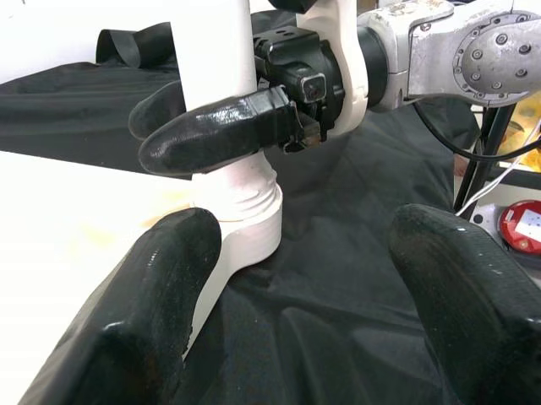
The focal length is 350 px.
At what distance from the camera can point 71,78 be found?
20.51 inches

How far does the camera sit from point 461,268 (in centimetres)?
6.7

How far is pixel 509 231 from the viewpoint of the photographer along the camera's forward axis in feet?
2.858

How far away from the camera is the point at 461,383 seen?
0.219ft

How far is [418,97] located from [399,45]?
0.033m

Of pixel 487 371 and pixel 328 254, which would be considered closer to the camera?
pixel 487 371

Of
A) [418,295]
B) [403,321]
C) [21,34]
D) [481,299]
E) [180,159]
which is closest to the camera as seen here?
[481,299]

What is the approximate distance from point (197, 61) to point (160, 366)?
0.425 feet

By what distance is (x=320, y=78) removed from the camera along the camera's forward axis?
14.6 centimetres

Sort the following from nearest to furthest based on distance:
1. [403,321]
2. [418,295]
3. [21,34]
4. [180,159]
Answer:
[418,295] → [180,159] → [403,321] → [21,34]

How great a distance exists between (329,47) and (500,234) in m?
0.939

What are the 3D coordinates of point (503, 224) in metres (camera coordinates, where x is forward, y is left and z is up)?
(0.878, -0.599, -0.051)

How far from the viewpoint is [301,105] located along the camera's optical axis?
154mm

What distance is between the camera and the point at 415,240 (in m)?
0.085

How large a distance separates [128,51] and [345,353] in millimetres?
538

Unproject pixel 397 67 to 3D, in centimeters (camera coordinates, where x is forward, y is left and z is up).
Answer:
(17.8, -6.6, 7.2)

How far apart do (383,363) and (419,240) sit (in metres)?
0.128

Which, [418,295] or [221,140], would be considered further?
[221,140]

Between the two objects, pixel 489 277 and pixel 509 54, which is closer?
pixel 489 277

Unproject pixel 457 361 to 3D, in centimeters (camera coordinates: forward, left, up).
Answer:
(6.7, -3.7, -3.1)

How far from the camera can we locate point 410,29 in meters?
0.173

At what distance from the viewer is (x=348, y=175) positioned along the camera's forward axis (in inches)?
12.37

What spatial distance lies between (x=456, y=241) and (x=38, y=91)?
590 millimetres
